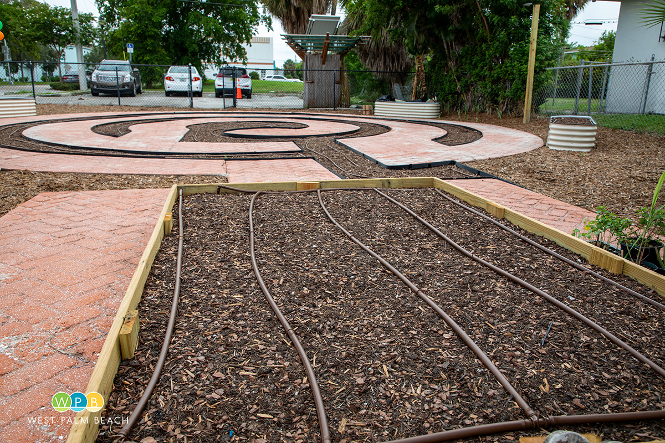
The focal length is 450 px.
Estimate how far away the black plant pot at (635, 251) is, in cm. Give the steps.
Edges: (620, 244), (662, 247)
Physical span ≈ 30.2 cm
Span in pixels = √((662 - 620)² + (247 - 244)²) = 42 px
Depth = focal length · physical span / span in pixels = 450 · 30.2 / 42 = 323.6 cm
